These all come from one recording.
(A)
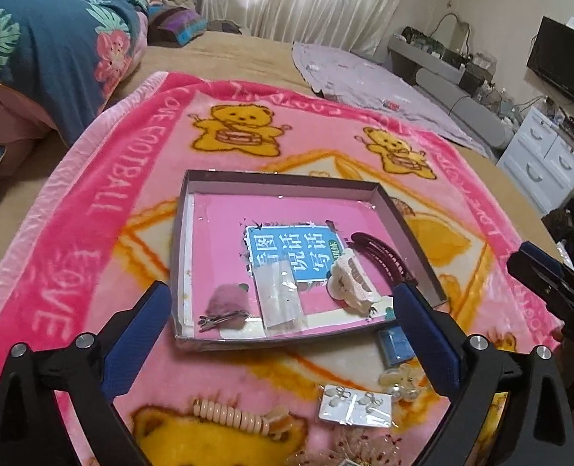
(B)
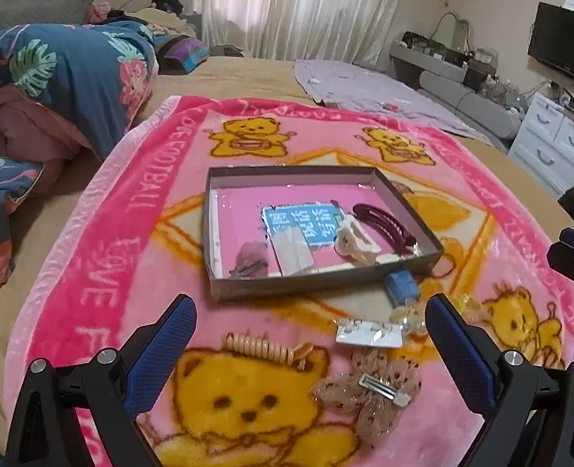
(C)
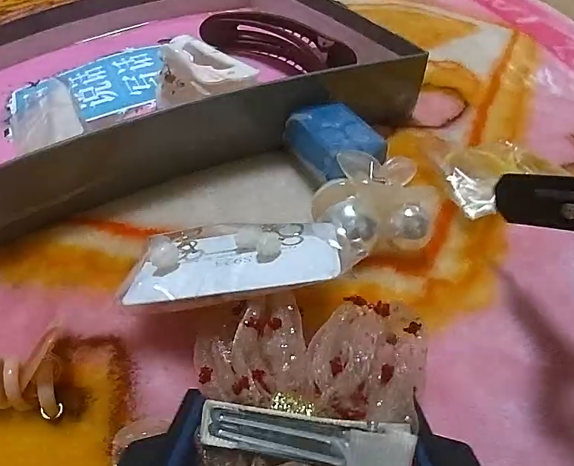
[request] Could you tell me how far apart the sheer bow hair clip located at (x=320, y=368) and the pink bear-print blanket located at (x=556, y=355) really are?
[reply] ~10.3 centimetres
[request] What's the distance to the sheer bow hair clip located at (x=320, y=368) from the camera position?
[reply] ~10.2 centimetres
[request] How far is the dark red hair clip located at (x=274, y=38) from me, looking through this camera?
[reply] ~28.0 centimetres
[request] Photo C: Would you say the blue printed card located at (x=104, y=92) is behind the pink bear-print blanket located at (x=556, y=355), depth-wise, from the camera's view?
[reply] yep
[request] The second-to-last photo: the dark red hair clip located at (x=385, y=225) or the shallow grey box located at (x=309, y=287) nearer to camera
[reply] the shallow grey box
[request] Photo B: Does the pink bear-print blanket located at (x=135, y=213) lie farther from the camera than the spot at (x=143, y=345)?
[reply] yep
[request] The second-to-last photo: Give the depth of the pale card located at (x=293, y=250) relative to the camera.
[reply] ~34.0 centimetres
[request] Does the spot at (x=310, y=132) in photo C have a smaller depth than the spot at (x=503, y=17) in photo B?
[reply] yep
